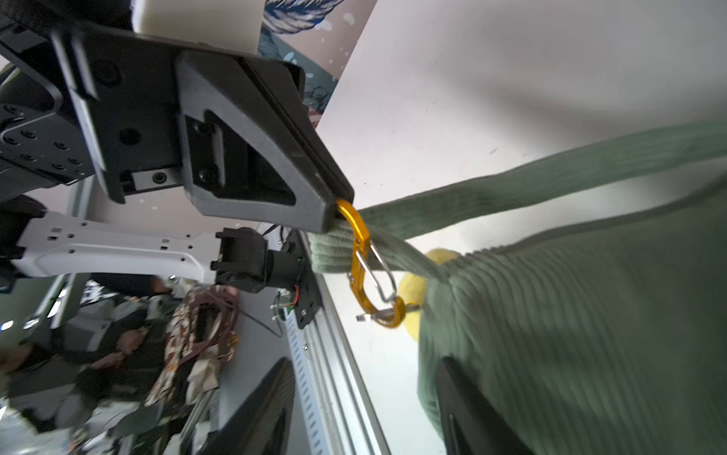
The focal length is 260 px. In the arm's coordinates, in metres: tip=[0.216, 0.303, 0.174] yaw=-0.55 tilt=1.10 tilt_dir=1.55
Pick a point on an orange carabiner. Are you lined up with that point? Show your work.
Orange carabiner: pixel (359, 252)
Going straight down, the gripper lands at: (512, 359)
Gap right in the picture ≈ 0.010 m, ignoring height (the point only appears left of the landing spot because of the viewpoint)
Gap up in the picture ≈ 0.038 m
Picture right, in the arm's axes = (cos(yaw), sin(yaw)) = (cos(-0.55), sin(-0.55)) = (0.853, -0.523)
Picture up, in the arm's axes = (-sin(yaw), cos(yaw)) = (0.523, 0.853)
Move = gap right × picture right + gap up × picture up = 0.010 × (0.853, -0.523) + 0.038 × (0.523, 0.853) = (0.028, 0.027) m
Target = tip + move = (0.216, 0.303) + (0.028, 0.027) = (0.244, 0.330) m
Distance to move = √(0.028² + 0.027²) = 0.039 m
Lined up (within 0.02 m)? 0.039 ≥ 0.02, so no
